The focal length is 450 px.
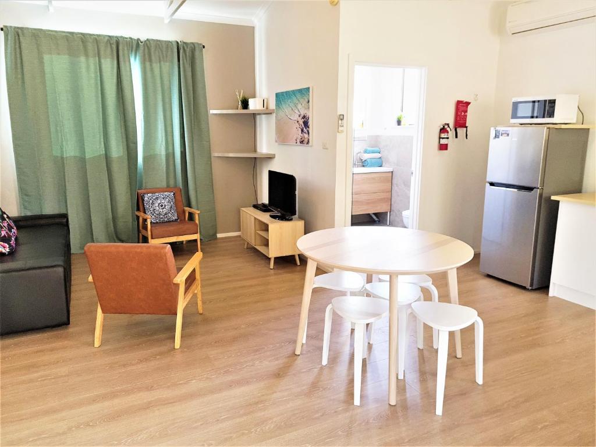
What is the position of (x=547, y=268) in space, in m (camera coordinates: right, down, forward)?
(2.25, 0.41, 4.02)

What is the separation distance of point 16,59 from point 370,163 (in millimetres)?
4356

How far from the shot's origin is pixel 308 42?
4.45 m

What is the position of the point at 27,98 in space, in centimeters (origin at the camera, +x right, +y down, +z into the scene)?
(-289, -134, 476)

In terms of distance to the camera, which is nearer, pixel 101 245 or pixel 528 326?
pixel 101 245

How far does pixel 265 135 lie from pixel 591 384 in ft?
14.5

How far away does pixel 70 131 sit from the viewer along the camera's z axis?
499cm

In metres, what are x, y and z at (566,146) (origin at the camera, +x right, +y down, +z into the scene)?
(2.31, -0.66, 3.84)

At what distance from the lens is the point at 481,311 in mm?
3559

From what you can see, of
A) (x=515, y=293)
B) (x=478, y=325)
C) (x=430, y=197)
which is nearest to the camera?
(x=478, y=325)

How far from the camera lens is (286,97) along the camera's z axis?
5031 mm

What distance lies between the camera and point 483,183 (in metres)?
5.07

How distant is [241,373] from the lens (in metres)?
2.65

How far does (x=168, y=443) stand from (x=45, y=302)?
1633mm

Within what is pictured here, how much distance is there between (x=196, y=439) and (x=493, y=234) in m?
3.32

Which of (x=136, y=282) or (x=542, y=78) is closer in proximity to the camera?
(x=136, y=282)

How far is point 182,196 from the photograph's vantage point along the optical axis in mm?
5543

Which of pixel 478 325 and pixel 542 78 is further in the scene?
pixel 542 78

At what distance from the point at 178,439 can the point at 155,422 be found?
0.20 m

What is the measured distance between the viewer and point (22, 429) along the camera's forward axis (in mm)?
2164

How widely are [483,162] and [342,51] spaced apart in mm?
2154

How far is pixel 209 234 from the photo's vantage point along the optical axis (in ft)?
19.2

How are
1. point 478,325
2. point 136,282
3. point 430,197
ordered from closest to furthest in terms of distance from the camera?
point 478,325, point 136,282, point 430,197
